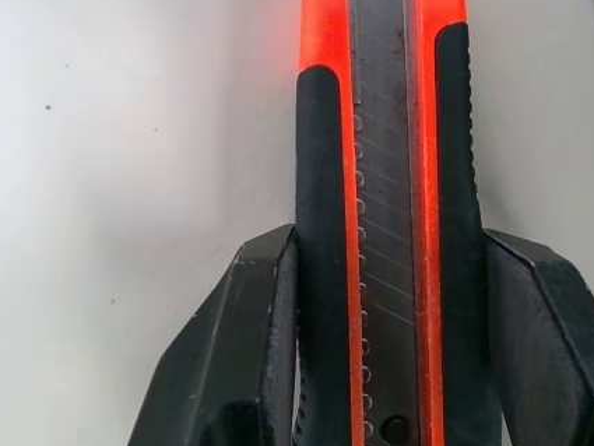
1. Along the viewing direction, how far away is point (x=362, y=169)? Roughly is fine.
approximately 4 inches
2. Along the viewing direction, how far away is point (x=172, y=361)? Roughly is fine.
approximately 3 inches
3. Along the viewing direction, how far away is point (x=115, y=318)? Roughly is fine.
approximately 4 inches
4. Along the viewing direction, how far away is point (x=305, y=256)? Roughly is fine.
approximately 4 inches
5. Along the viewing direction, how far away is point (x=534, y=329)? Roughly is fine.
approximately 3 inches
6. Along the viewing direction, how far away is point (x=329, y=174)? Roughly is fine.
approximately 4 inches
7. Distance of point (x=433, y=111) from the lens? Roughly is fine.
approximately 4 inches
